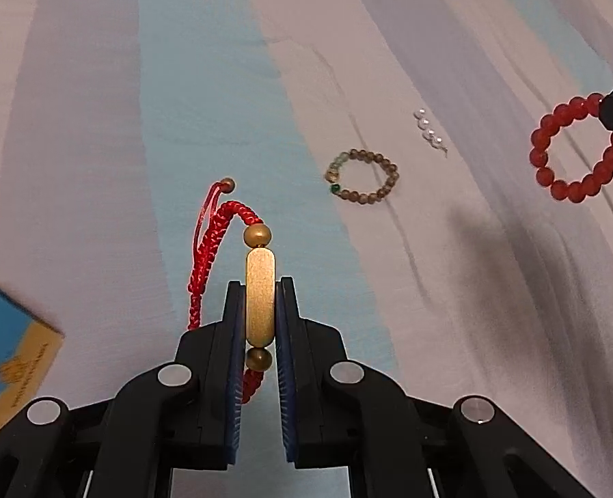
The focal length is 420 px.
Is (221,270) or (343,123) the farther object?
(343,123)

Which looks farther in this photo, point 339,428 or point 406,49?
point 406,49

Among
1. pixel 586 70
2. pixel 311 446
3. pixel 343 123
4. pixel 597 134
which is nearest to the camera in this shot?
pixel 311 446

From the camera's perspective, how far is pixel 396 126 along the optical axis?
1.314 ft

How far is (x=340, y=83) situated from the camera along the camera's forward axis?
417mm

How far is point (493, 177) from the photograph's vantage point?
0.391 metres

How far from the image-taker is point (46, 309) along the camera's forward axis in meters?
0.274

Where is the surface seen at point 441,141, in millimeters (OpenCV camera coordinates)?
(137, -103, 397)

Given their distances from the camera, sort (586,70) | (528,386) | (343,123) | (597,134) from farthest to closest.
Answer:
(586,70), (597,134), (343,123), (528,386)

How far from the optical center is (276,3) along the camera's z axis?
0.460 meters

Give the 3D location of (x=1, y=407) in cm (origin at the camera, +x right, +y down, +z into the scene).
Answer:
(-18.9, 11.0, 20.4)

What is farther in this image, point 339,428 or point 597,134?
point 597,134

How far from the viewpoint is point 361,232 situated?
0.344 metres

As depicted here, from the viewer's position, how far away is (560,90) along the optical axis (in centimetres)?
47.8

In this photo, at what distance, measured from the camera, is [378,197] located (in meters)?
0.358

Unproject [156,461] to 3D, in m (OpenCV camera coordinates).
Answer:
(-0.022, 0.034, 0.057)

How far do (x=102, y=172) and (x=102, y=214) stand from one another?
0.043 m

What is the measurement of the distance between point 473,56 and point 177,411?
1.789ft

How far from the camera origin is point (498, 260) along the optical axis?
35.2cm

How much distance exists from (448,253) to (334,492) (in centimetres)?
21.1

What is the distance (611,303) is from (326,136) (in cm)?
35.0

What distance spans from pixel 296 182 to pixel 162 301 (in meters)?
0.150

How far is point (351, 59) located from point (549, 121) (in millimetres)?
278
